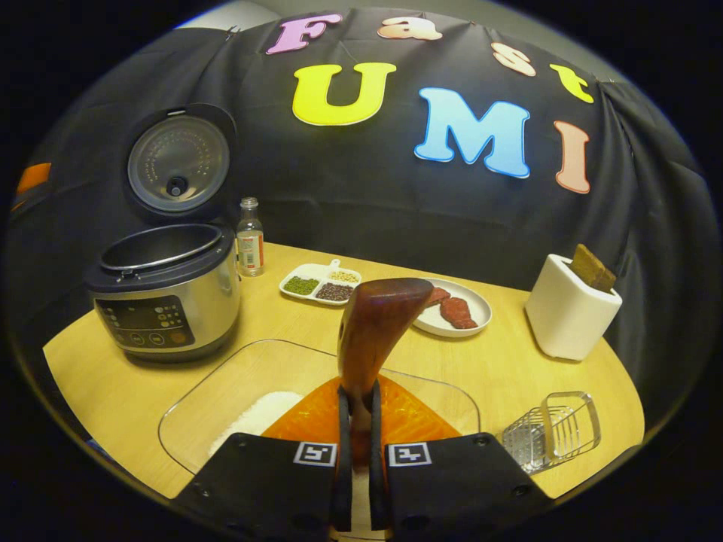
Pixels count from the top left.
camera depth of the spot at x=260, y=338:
33.7 cm.
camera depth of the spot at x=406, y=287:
9.3 cm.
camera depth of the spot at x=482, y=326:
37.8 cm.
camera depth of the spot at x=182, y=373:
22.8 cm.
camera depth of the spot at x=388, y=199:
68.2 cm.
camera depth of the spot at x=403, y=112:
56.0 cm.
